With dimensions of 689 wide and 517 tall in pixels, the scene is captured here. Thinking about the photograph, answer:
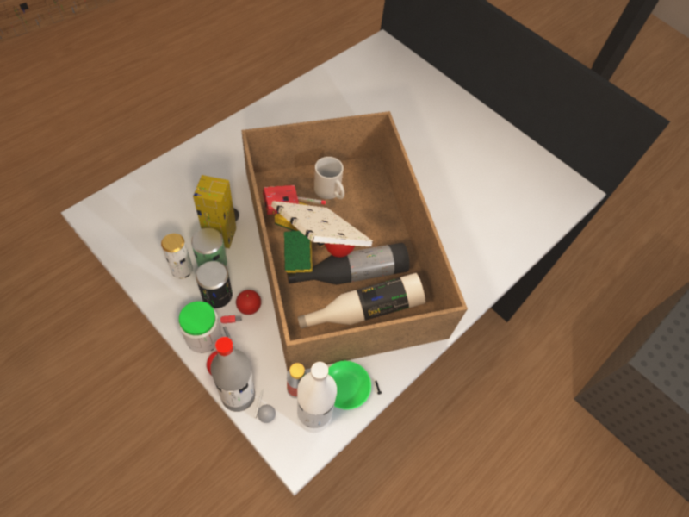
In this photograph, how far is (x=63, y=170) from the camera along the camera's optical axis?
2.626 m

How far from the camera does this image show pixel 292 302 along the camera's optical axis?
4.487 ft

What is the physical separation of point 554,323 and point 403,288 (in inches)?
54.32

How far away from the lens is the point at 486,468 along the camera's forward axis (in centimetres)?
208.6

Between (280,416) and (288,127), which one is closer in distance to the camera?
(280,416)

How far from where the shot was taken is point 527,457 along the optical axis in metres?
2.118

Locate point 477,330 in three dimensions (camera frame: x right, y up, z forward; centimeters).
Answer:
(56.9, -30.7, 237.3)

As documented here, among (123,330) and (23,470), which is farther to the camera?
(123,330)

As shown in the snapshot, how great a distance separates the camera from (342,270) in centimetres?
134.6

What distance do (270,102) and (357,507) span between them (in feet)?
4.666

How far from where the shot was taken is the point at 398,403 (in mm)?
2184

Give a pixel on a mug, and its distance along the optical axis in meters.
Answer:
[329, 184], 1.482 meters

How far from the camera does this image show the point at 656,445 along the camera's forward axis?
2.022 m

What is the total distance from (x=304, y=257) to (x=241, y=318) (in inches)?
8.27

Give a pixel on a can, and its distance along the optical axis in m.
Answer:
(214,283), 1.258 m

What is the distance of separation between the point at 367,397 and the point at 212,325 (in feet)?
1.242

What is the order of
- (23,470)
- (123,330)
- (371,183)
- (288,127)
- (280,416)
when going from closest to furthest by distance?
(280,416)
(288,127)
(371,183)
(23,470)
(123,330)

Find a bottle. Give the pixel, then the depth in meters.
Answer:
(232, 376), 1.054 meters

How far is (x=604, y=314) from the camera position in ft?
8.076

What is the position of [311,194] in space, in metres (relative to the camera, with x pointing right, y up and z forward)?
(-0.092, 0.178, 1.541)
